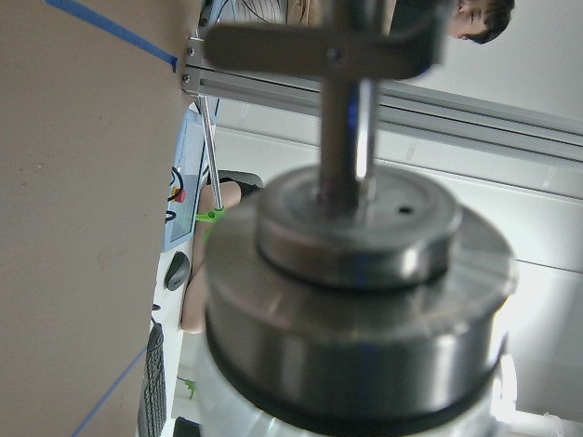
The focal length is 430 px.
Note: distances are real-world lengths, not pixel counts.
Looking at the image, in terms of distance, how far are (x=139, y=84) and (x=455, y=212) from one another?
0.387 metres

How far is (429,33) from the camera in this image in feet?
0.330

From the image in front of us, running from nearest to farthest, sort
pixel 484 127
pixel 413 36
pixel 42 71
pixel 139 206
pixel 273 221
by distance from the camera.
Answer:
pixel 413 36
pixel 273 221
pixel 42 71
pixel 139 206
pixel 484 127

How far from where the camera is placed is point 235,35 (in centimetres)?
10.8

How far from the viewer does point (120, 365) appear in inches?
21.48

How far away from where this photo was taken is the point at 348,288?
11.4cm

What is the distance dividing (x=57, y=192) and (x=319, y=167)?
0.886 feet

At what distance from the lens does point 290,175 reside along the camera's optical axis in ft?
0.489

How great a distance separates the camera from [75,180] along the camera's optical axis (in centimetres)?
34.8

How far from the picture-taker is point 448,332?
107mm

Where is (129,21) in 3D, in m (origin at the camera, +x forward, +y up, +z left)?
(0.384, 0.176, 0.144)

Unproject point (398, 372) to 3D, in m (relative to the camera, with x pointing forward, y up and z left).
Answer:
(0.107, -0.038, -0.027)

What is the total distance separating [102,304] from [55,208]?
159mm

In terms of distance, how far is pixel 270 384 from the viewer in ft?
0.387

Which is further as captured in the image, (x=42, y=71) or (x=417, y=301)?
(x=42, y=71)

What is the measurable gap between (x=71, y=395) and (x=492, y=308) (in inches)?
16.99

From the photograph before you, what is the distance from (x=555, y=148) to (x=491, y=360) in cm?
50.7

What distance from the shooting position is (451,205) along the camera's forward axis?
5.27 inches

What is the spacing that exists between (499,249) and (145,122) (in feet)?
1.364

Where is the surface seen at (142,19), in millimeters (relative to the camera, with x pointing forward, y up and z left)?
(410, 190, 142)

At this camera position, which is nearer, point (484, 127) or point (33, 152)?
point (33, 152)

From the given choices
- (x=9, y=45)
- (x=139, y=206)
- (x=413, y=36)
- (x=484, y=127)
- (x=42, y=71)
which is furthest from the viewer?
(x=484, y=127)

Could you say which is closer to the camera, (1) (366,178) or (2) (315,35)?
(2) (315,35)
